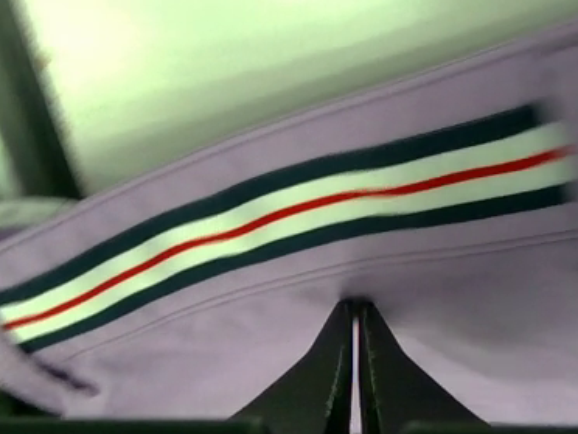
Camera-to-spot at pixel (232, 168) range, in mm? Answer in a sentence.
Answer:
Looking through the camera, the spot at pixel (232, 168) is about 132 millimetres away.
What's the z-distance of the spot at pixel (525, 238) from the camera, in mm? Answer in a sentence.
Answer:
The range from the camera to the spot at pixel (525, 238) is 115 millimetres.
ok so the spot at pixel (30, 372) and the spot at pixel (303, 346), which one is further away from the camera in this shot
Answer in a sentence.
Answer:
Seen from the camera, of the spot at pixel (30, 372) and the spot at pixel (303, 346) the further one is the spot at pixel (30, 372).
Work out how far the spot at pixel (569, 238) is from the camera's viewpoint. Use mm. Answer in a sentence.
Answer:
The spot at pixel (569, 238) appears at a camera distance of 111 millimetres.
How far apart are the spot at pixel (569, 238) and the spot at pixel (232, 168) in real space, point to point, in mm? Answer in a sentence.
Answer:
A string stretched from the spot at pixel (569, 238) to the spot at pixel (232, 168) would measure 70 millimetres.
